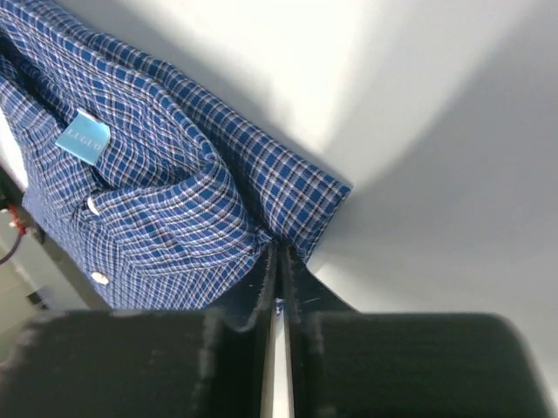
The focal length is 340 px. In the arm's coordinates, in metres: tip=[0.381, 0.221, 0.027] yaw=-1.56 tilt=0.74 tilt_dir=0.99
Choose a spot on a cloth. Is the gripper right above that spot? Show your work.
Cloth: pixel (166, 192)
Going straight down, the gripper lands at: (299, 230)
Gap right in the image ~ -0.053 m
Gap up in the image ~ 0.018 m
Image right, in the arm's axes = (cos(yaw), sin(yaw)) = (cos(-1.56), sin(-1.56)) = (0.011, -1.000)
Image up, in the arm's axes = (-sin(yaw), cos(yaw)) = (1.000, 0.011)
Move = gap right * image right + gap up * image up = -0.053 * (0.011, -1.000) + 0.018 * (1.000, 0.011) = (0.017, 0.053) m
New position = tip + move = (0.381, 0.221) + (0.017, 0.053) = (0.398, 0.274) m
Length of the move = sqrt(0.017**2 + 0.053**2) = 0.056 m
Lined up (within 0.02 m)? 0.056 >= 0.02, so no
